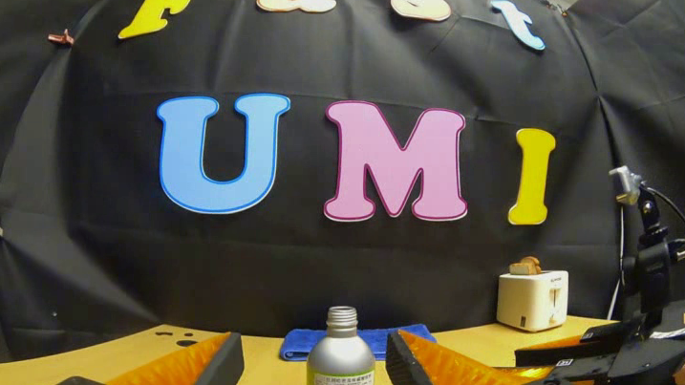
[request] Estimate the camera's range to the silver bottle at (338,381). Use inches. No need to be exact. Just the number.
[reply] 8
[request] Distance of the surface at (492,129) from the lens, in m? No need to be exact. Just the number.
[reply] 0.72
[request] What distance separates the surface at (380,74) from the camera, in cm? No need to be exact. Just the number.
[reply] 72
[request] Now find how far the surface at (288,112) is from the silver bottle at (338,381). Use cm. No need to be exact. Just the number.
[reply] 62
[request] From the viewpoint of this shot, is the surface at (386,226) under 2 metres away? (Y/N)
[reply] Y
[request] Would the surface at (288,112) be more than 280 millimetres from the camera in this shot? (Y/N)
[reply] Y
